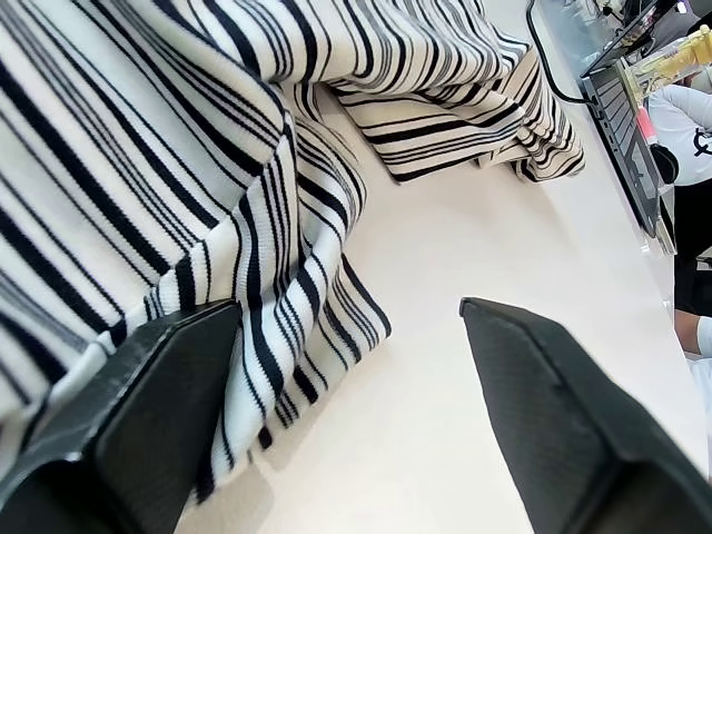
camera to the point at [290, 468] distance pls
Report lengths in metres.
0.096

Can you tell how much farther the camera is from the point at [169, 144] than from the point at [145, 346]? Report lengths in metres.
0.028

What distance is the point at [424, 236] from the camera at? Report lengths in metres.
0.163

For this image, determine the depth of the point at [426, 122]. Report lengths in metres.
0.170

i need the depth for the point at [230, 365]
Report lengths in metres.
0.089

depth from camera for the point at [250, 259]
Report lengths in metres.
0.096

